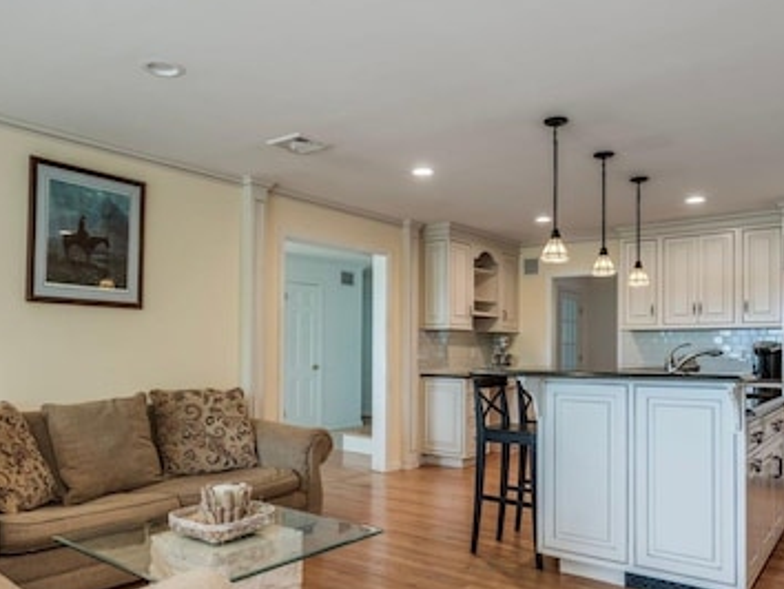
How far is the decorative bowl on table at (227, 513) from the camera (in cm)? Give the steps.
Endpoints: (173, 532), (265, 502)
Real size ≈ 34.7 cm
Size in pixels = √((265 - 173)² + (532 - 502)²) = 97 px
Focal length ≈ 650 px
Distance from the camera = focal length · real size / size in pixels = 650 · 34.7 / 97 = 232.5 cm
